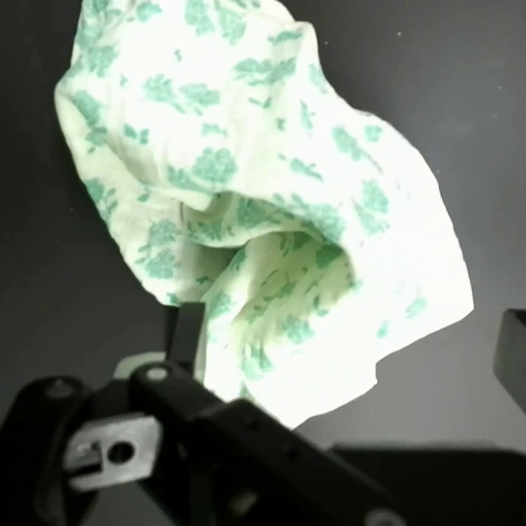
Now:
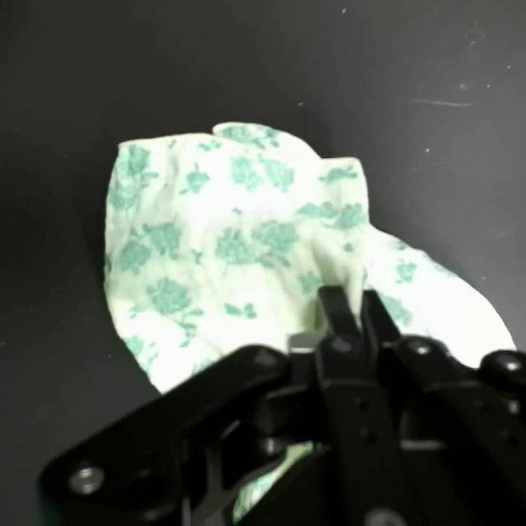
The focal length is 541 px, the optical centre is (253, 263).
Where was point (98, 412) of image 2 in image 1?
[55, 267]
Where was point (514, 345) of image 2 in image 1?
[458, 239]
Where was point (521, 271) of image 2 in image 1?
[474, 169]
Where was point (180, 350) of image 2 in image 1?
[139, 198]
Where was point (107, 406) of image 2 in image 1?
[64, 262]
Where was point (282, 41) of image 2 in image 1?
out of view
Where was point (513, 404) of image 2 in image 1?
on the gripper
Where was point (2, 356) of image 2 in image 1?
out of view
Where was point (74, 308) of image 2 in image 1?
[39, 157]
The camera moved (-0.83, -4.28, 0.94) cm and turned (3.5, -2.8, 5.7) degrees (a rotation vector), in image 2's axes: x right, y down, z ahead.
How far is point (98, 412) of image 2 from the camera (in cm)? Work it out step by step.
Match in image 1: (55, 267)
Lens distortion: small
With the camera's turn undone = (55, 267) rotated by (-3.5, 2.8, -5.7) degrees = (87, 318)
Shift in y = 318 − 412 = -94 px
Pixels from centre = 318 − 263 = 55 px
Depth = (focal length × move down − pixels from centre × move ahead) ÷ shift = (541 × (-4.28) − 55 × 0.94) ÷ (-94) = (-2315.48 − 51.7) ÷ (-94) = -2367.18 ÷ (-94) = 25.2 cm
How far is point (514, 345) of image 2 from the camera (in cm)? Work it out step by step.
Match in image 1: (458, 239)
Lens distortion: small
With the camera's turn undone = (458, 239) rotated by (-3.5, 2.8, -5.7) degrees = (487, 250)
Shift in y = 250 − 345 = -95 px
Pixels from centre = 250 − 263 = -13 px
Depth = (focal length × move down − pixels from centre × move ahead) ÷ shift = (541 × (-4.28) − (-13) × 0.94) ÷ (-95) = (-2315.48 − (-12.22)) ÷ (-95) = -2303.26 ÷ (-95) = 24.2 cm
